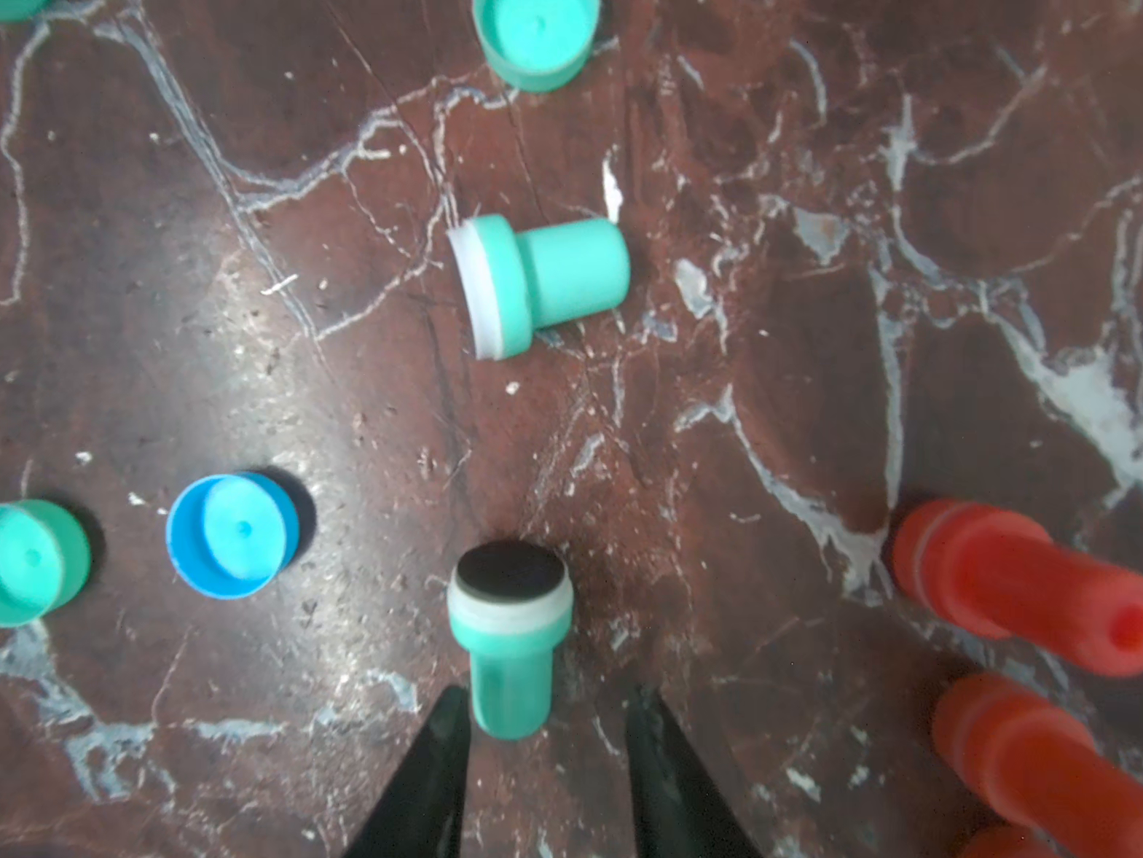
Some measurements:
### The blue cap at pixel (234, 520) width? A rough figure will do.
3 centimetres

